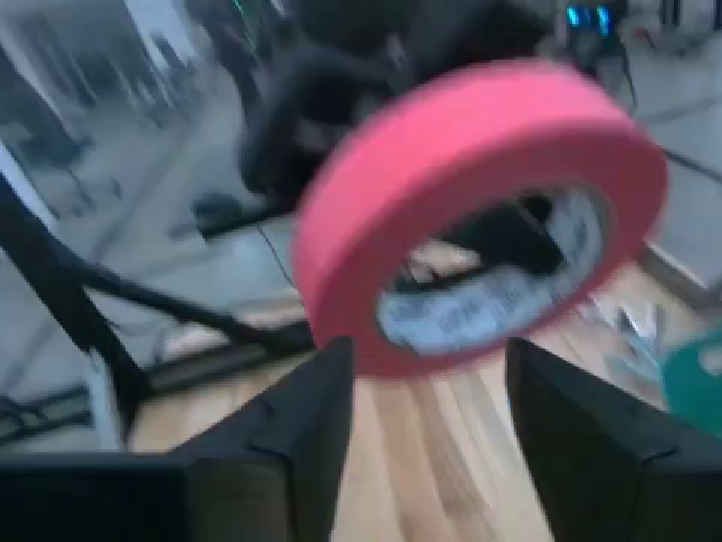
The distance between the camera and pixel 354,256 comes out to 11.9 cm.
Measured from the camera, pixel 691,190 sits behind pixel 445,226 by 230.4 cm.
As far as I can tell, pixel 602,475 is 6.5 cm from the camera.
The scene depth at pixel 301,371 is 8.5 cm.
Pixel 27,122 is at a depth of 411.0 cm.
From pixel 27,122 to pixel 691,190 it is 480.8 cm.
Looking through the camera, pixel 185,491 is about 3.6 cm away.
The straight-line distance between pixel 354,256 and pixel 602,475 is 7.2 cm.
